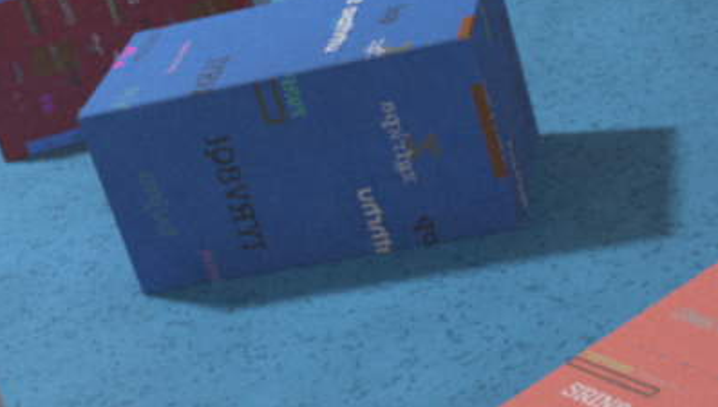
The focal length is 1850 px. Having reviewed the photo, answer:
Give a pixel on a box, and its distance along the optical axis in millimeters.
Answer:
[317,129], 581 millimeters

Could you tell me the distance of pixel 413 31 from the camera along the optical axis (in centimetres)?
57.4

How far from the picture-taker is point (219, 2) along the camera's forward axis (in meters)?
0.747

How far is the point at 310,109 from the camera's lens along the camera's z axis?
22.75 inches

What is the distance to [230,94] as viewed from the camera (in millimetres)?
580

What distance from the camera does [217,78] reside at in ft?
1.924

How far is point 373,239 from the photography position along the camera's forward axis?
1.954 ft
